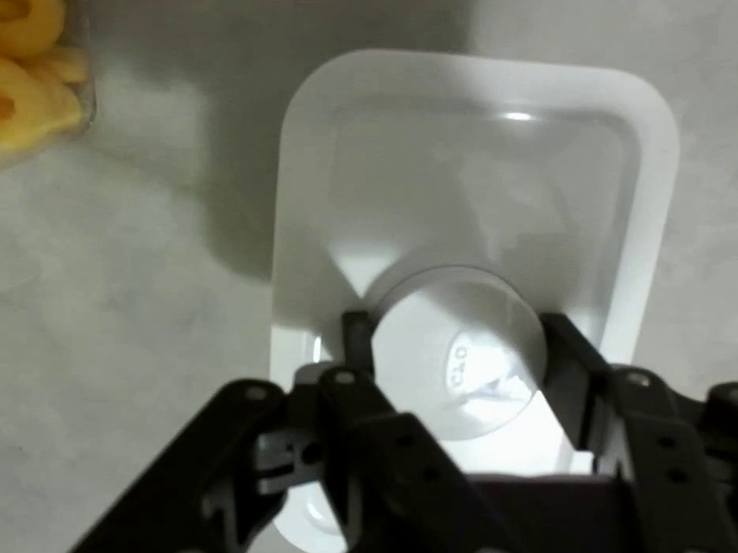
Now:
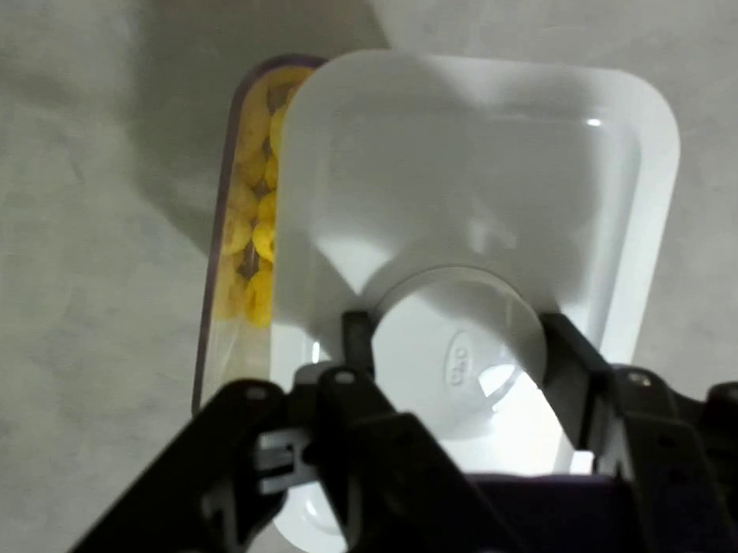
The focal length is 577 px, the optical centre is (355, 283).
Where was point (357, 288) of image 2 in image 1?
moved
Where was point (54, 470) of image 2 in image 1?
out of view
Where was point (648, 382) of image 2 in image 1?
on the gripper
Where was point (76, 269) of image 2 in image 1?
out of view
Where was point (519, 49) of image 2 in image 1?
out of view
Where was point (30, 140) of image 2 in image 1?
out of view
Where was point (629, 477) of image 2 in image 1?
on the gripper
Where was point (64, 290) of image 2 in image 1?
out of view
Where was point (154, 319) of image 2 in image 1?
out of view
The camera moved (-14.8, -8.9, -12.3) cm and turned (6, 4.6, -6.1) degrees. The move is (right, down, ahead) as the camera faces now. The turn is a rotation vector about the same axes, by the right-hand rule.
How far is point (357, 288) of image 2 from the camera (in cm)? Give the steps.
In image 1: it moved, so can't triangulate
Depth by eye ≈ 17.7 cm
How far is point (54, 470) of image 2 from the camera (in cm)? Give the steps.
In image 1: out of view, so can't triangulate
Depth by eye ≈ 40.9 cm
